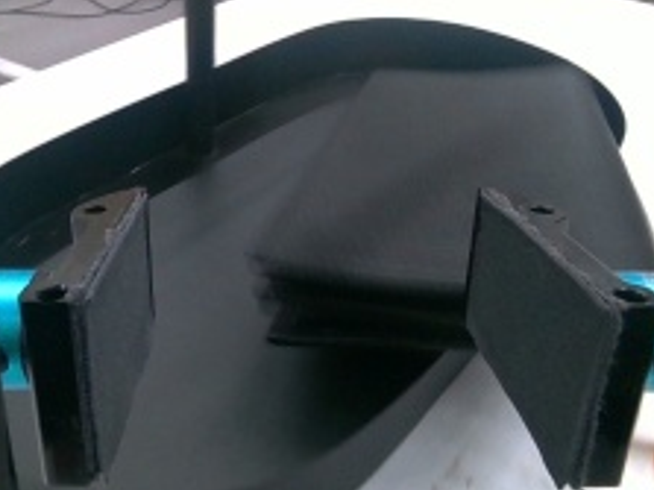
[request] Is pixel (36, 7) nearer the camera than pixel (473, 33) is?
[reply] No
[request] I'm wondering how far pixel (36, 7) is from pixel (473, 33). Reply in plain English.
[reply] Estimated: 207.1 centimetres.
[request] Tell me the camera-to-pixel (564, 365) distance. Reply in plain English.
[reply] About 8.3 centimetres.
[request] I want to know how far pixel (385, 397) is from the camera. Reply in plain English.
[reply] It's about 18.4 centimetres away.
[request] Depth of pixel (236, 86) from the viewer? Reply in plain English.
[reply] About 28.3 centimetres from the camera.
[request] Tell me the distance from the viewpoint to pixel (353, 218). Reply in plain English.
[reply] I'd say 19.3 centimetres.
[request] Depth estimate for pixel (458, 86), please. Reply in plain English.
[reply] I'd estimate 27.8 centimetres.
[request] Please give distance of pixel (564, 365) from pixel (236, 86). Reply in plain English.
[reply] About 22.9 centimetres apart.
